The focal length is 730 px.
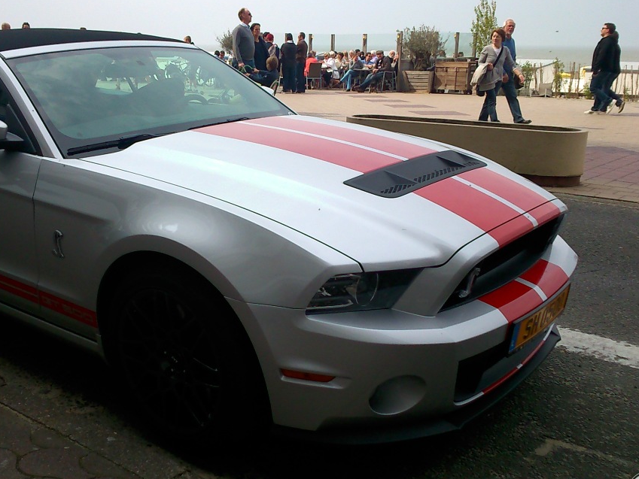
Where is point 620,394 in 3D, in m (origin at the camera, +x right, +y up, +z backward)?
(1.28, -0.66, -3.22)

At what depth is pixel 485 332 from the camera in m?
2.36

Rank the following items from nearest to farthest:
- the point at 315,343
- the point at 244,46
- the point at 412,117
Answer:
the point at 315,343 → the point at 412,117 → the point at 244,46

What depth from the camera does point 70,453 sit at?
2.60m

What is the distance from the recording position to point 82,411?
2.93m

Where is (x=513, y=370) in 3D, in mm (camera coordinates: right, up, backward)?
(688, -467, -2666)

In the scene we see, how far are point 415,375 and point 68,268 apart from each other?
139 centimetres

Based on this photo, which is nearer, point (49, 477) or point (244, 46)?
point (49, 477)

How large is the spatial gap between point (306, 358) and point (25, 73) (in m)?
1.87

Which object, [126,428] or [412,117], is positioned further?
[412,117]

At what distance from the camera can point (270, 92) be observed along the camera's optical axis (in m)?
4.40

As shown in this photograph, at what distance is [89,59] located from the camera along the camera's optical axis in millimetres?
3352

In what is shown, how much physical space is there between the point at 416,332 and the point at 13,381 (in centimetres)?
193

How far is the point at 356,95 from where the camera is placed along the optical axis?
2224 centimetres

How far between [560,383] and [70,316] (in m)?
2.12

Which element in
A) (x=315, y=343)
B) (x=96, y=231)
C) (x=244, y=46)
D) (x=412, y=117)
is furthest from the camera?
(x=244, y=46)

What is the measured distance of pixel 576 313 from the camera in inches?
166

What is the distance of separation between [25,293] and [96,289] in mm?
497

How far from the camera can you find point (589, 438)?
2864 millimetres

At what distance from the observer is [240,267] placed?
7.43 ft

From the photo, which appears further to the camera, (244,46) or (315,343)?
(244,46)

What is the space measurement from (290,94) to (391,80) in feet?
13.1

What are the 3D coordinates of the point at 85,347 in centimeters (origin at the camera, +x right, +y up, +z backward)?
(-94, -43, -286)
